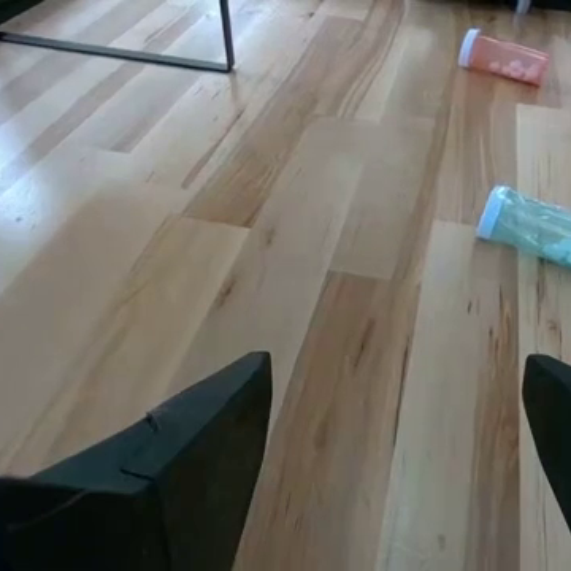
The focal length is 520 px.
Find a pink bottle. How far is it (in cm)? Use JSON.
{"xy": [505, 57], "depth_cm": 37.9}
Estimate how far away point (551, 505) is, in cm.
17.2
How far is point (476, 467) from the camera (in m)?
0.179
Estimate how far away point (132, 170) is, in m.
0.283
